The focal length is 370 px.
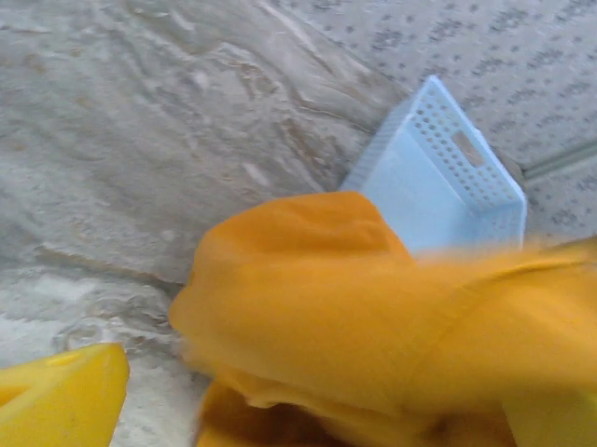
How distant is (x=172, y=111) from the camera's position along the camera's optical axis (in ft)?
1.114

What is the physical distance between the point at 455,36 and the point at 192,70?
411 mm

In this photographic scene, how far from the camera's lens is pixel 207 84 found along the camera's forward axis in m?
0.374

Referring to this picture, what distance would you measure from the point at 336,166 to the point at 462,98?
1.226 ft

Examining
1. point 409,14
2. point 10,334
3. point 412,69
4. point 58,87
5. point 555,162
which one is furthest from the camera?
point 555,162

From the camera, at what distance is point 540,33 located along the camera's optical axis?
0.545 meters

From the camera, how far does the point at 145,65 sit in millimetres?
338

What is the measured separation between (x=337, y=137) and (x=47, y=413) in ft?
1.443

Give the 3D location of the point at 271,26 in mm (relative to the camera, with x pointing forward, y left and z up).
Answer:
(463, 40, 252)

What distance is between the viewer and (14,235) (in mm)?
241

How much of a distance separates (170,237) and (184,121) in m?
0.116

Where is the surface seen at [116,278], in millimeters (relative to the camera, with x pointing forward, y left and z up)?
(270, 139, -41)

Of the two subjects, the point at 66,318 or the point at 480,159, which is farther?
the point at 480,159

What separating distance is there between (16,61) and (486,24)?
1.893 feet

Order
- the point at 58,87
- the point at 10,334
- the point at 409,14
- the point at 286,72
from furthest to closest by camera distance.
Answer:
the point at 409,14 → the point at 286,72 → the point at 58,87 → the point at 10,334

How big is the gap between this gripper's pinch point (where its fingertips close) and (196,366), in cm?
22.2

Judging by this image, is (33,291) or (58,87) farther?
(58,87)

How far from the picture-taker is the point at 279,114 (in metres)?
0.422

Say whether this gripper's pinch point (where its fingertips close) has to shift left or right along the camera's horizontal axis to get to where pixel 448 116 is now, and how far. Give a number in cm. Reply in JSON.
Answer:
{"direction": "right", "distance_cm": 21.0}

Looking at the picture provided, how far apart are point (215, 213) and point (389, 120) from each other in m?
0.310

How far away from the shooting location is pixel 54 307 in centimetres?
24.2

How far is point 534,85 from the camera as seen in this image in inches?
25.20

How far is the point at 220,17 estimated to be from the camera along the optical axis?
41.3 cm

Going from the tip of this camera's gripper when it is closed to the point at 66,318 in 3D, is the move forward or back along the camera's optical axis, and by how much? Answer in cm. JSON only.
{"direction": "forward", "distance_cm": 15.1}

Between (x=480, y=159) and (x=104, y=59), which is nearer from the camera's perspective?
(x=104, y=59)

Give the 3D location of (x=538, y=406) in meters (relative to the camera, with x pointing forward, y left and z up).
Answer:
(0.077, -0.050, -0.039)

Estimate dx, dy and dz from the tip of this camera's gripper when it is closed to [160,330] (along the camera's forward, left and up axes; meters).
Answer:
(0.184, 0.110, -0.046)
